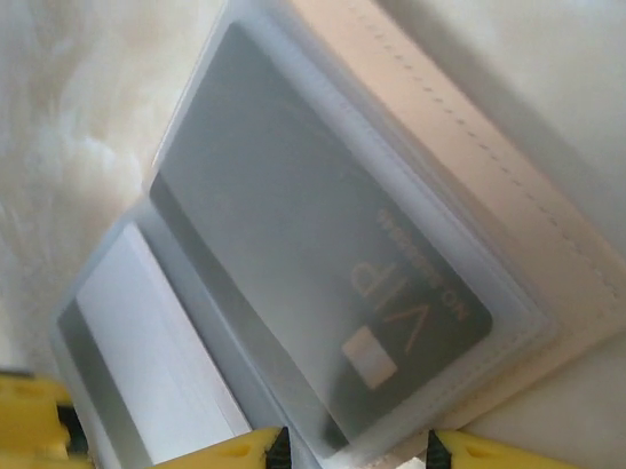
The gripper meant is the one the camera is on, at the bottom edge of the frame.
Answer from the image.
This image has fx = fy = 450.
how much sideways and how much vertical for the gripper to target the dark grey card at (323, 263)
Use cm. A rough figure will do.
Left: 1 cm, up: 3 cm.
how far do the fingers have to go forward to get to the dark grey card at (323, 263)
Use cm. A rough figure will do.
2 cm.
